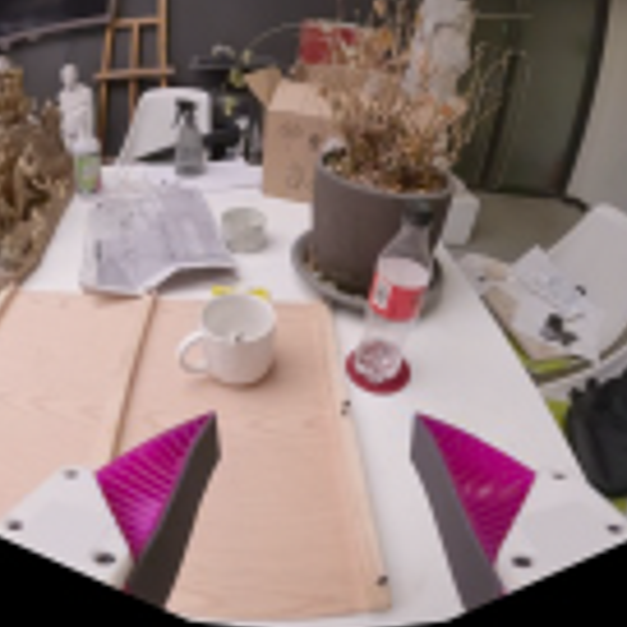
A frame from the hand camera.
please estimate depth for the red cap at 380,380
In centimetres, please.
52.2 cm
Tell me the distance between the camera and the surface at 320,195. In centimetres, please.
58.5 cm
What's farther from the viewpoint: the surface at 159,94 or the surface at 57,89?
the surface at 57,89
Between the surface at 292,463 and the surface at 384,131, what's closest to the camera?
the surface at 292,463
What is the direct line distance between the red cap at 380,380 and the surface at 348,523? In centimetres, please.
20.6 cm
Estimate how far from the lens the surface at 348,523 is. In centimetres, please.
36.7 cm
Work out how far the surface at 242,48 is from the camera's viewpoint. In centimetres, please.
205.6 cm
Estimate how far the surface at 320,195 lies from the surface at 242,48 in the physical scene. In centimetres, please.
210.6 cm
